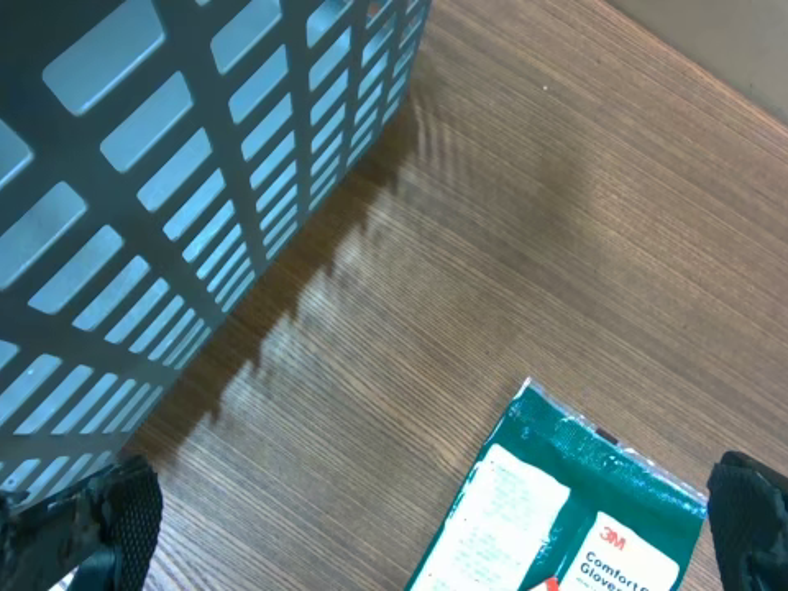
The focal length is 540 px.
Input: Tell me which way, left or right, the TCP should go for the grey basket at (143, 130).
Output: Left
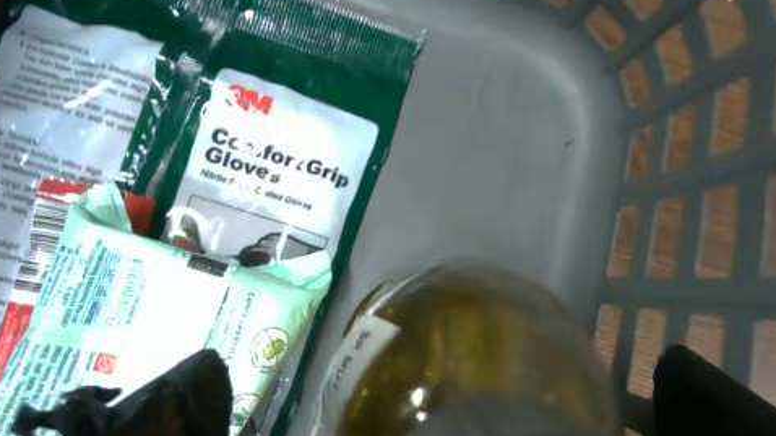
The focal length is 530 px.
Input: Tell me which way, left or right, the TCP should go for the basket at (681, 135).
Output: Right
